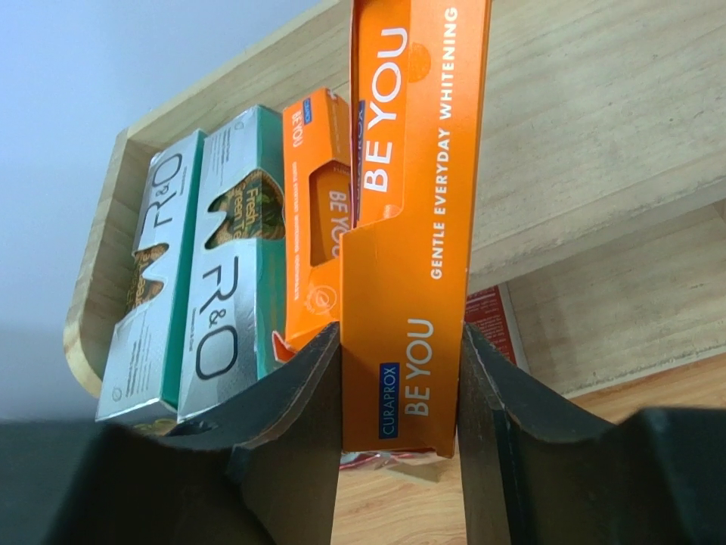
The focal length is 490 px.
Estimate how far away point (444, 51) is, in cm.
10.7
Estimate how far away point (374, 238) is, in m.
0.115
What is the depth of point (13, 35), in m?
0.358
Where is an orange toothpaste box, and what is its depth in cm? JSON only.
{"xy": [417, 38], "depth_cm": 10.7}
